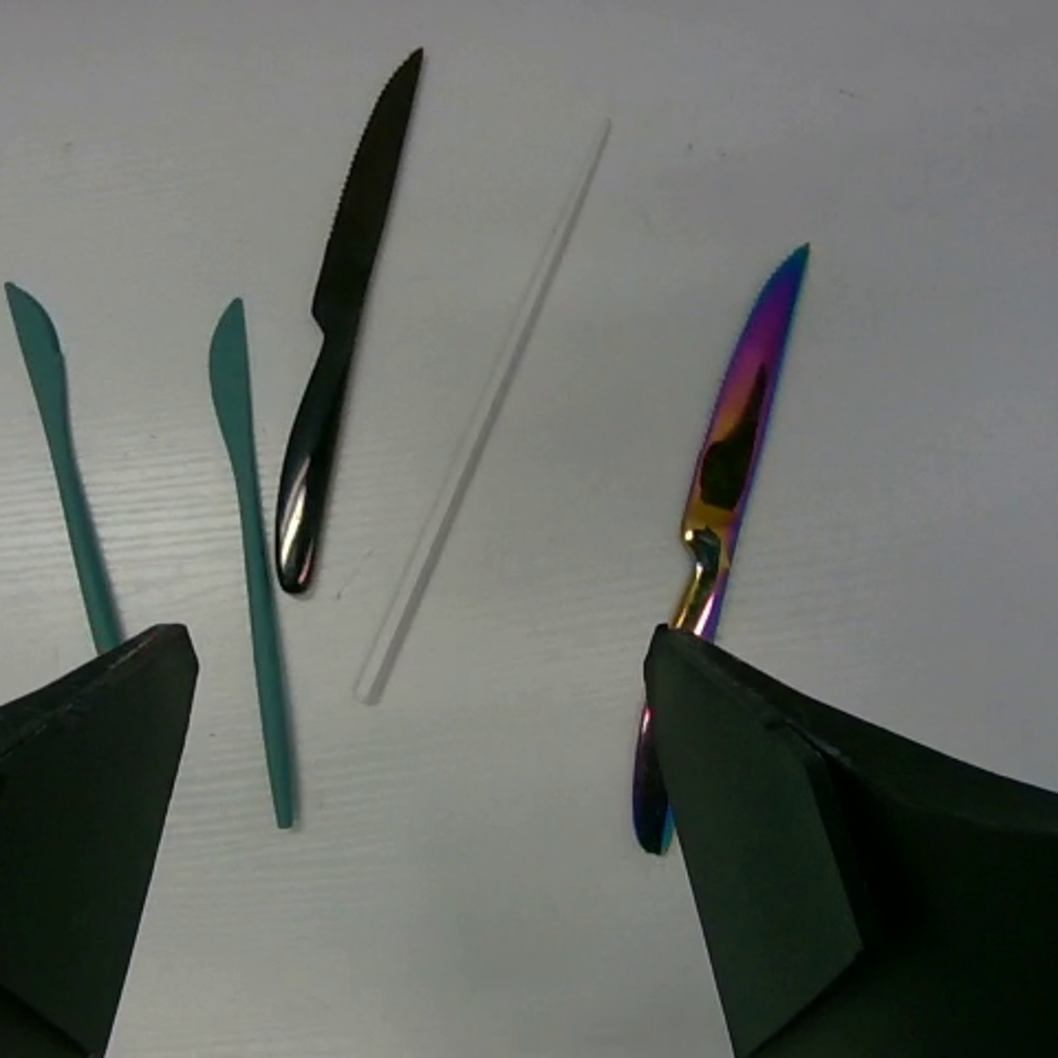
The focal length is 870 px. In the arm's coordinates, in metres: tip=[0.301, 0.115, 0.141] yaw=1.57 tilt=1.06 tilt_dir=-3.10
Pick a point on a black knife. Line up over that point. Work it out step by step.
Black knife: pixel (364, 203)
Going straight down, the gripper lands at: (451, 675)
Error right in the image ~ -0.030 m
Error up in the image ~ 0.172 m
Image right, in the arm's axes = (cos(yaw), sin(yaw)) = (cos(1.57), sin(1.57)) = (0.001, 1.000)
Image up, in the arm's axes = (-sin(yaw), cos(yaw)) = (-1.000, 0.001)
Move = error right * image right + error up * image up = -0.030 * (0.001, 1.000) + 0.172 * (-1.000, 0.001) = (-0.172, -0.030) m
New position = tip + move = (0.301, 0.115) + (-0.172, -0.030) = (0.129, 0.085) m
Distance to move = sqrt((-0.172)**2 + (-0.030)**2) = 0.175 m
Already lined up (within 0.02 m)? 0.175 >= 0.02, so no
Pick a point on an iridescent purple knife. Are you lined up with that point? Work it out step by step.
Iridescent purple knife: pixel (732, 446)
Going straight down, the gripper lands at: (451, 675)
Error right in the image ~ 0.096 m
Error up in the image ~ 0.075 m
Image right, in the arm's axes = (cos(yaw), sin(yaw)) = (cos(1.57), sin(1.57)) = (0.001, 1.000)
Image up, in the arm's axes = (-sin(yaw), cos(yaw)) = (-1.000, 0.001)
Move = error right * image right + error up * image up = 0.096 * (0.001, 1.000) + 0.075 * (-1.000, 0.001) = (-0.075, 0.096) m
New position = tip + move = (0.301, 0.115) + (-0.075, 0.096) = (0.226, 0.211) m
Distance to move = sqrt((-0.075)**2 + 0.096**2) = 0.122 m
Lined up (within 0.02 m)? 0.122 >= 0.02, so no
